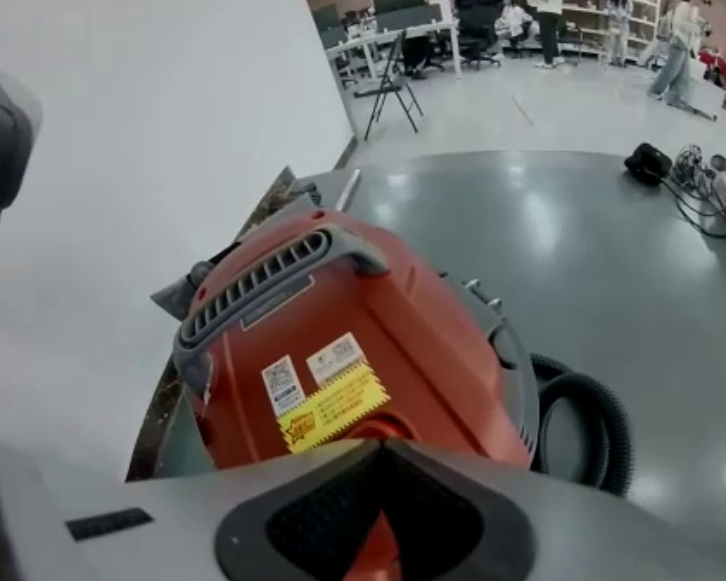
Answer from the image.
please estimate depth for the point at (161, 301)
Reply in plain English.
Answer: Somewhere near 323 millimetres.
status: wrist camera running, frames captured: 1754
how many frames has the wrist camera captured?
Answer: it has captured 1754 frames.
Compute the depth of the red housing located at (337, 332) in camera coordinates. Reply in plain English.
Answer: Around 154 millimetres.
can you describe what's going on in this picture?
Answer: a gripper is hovering over a red and grey vacuum cleaner on a shiny grey table, next to a white wall. behind it there's a room with desks, chairs, shelves and a few people, and some cables sit at the table's right edge.
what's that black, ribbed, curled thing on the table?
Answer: it's a flexible hose.
Checking: how far is the yellow sticker located at (324, 405) from my camera right now? Reply in plain English.
Answer: Estimated at 134 millimetres.
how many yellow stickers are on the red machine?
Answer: there's one yellow sticker.
